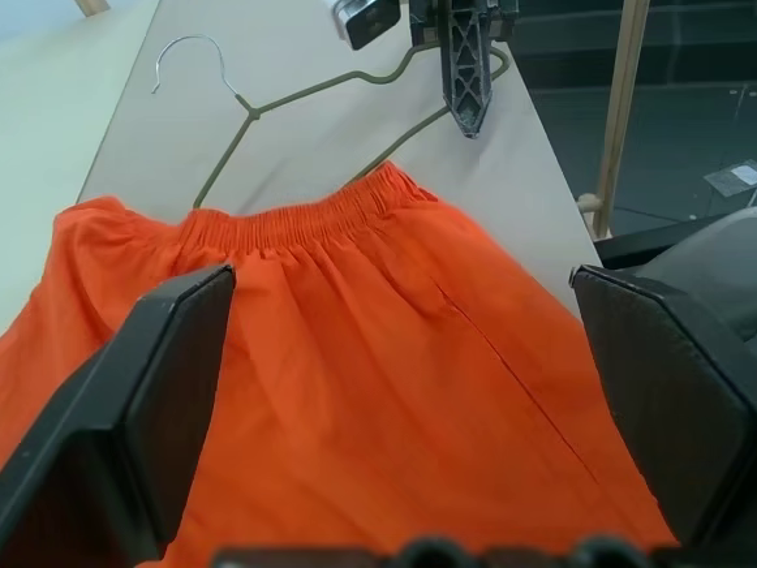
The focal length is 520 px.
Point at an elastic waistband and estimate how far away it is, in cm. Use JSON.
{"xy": [385, 190], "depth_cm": 30.6}
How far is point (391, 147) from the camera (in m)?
0.371
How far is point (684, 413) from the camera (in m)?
0.070
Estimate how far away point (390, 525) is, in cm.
20.8
